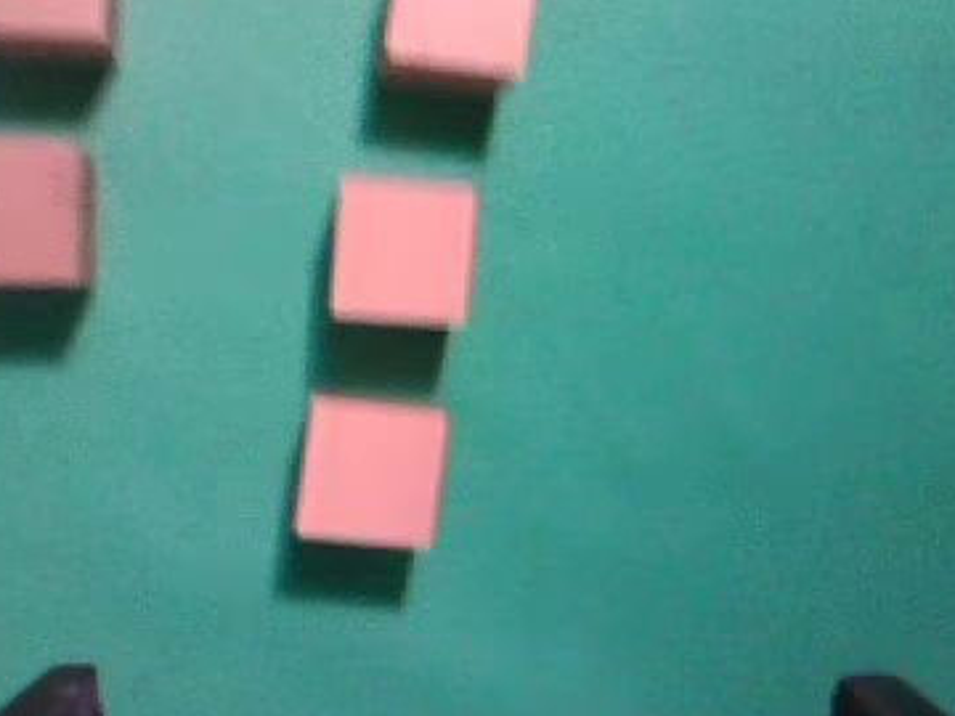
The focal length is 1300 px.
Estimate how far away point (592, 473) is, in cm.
31.9
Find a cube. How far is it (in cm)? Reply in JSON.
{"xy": [375, 460], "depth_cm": 28.4}
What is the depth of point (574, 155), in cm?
31.5
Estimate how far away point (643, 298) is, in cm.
31.9
